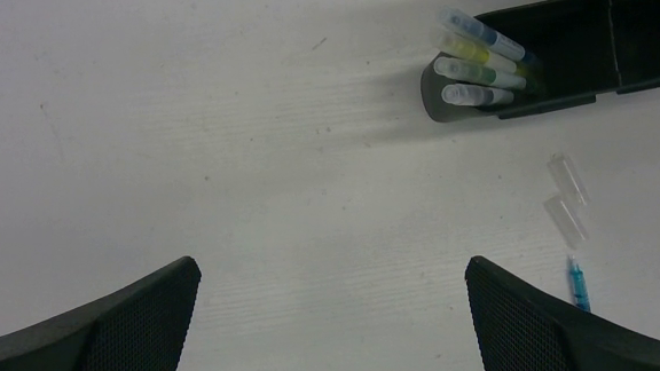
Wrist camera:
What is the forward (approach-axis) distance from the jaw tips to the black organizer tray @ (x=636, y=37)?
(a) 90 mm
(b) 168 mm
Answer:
b
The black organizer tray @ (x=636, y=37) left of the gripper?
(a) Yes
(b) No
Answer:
b
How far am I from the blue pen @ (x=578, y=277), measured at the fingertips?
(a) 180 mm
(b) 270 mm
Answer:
b
